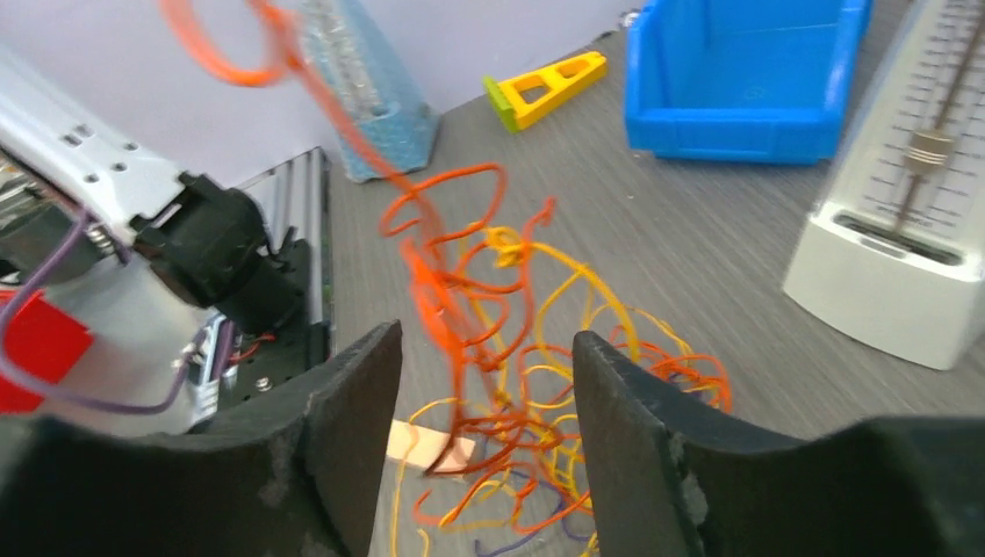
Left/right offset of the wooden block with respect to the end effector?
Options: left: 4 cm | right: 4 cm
left: 4 cm
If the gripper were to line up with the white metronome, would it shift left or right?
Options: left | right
right
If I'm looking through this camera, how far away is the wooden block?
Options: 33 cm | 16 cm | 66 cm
33 cm
